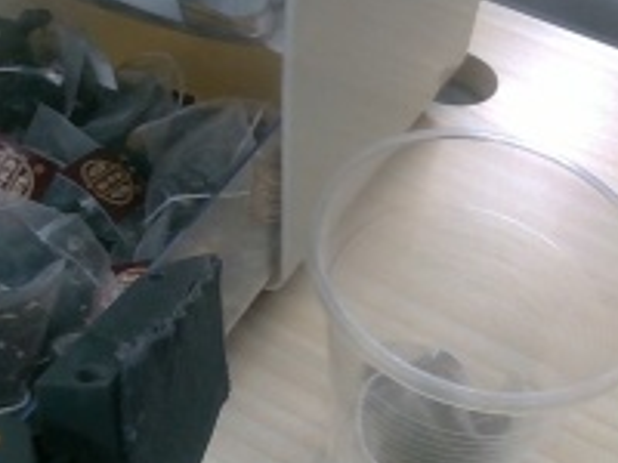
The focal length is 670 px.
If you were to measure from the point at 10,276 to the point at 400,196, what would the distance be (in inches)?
3.80

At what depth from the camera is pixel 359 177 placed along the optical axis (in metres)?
0.14

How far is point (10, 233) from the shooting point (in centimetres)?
17.4

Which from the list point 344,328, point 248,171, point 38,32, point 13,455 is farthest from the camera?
point 38,32

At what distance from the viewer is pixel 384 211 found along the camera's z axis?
159 millimetres

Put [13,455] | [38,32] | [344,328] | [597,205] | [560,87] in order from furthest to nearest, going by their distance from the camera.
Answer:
[560,87] → [38,32] → [597,205] → [344,328] → [13,455]

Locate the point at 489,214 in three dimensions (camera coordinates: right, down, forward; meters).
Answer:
(0.044, -0.004, 0.160)

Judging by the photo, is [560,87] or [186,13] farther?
[560,87]

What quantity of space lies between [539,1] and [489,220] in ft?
5.80

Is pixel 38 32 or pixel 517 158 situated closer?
pixel 517 158

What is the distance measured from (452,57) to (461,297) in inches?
5.38

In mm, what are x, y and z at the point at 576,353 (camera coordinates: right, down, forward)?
(61, 28, 146)

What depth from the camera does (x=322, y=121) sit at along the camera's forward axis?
0.593ft

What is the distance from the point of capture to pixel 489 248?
6.53 inches

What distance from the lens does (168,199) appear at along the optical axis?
0.18 meters

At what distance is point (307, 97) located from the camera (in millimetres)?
166

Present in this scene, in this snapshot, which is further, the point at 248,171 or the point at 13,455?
the point at 248,171

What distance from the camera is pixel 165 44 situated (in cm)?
19.3

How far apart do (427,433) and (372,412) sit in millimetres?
14

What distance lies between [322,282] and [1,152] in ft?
0.35

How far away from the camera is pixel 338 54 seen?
0.17m

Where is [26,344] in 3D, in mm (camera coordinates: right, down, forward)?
(-63, 26, 158)

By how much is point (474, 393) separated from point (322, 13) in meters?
0.09
